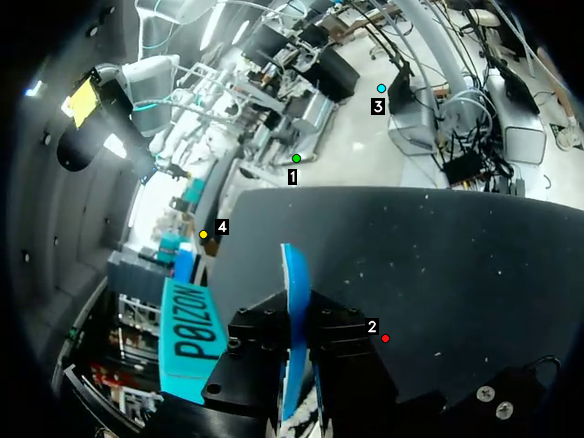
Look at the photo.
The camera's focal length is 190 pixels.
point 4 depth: 112.5 centimetres.
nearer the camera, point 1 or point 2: Point 2.
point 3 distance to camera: 130.0 centimetres.
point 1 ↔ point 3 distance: 112.0 centimetres.
